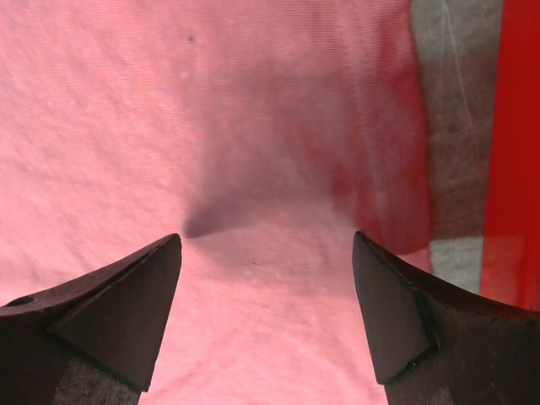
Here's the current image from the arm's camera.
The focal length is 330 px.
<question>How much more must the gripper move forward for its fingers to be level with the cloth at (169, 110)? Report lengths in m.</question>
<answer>0.028 meters</answer>
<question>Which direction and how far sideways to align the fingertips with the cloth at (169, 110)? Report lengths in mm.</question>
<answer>left: 37 millimeters</answer>
